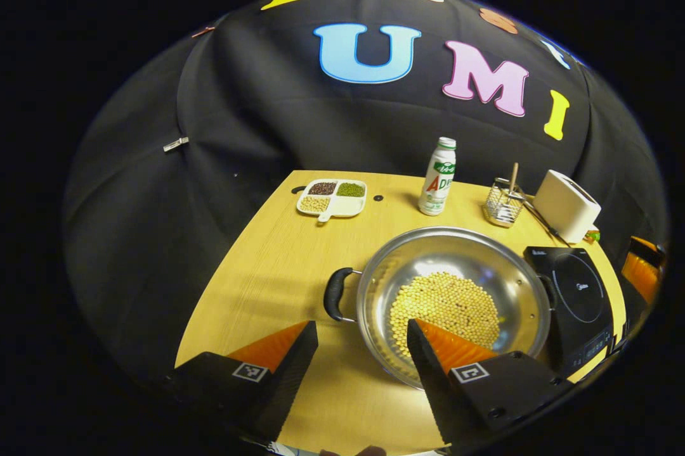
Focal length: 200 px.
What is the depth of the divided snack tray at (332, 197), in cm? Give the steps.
Real span ≈ 16.4 cm
Opposite edges: (298, 200), (365, 200)
Apparent span = 365 - 298 = 67 px
Distance = focal length * real span / apparent span = 200 * 16.4 / 67 = 49.0 cm
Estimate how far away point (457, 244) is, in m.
0.318
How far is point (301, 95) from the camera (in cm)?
48.7
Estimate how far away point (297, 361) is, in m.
0.090
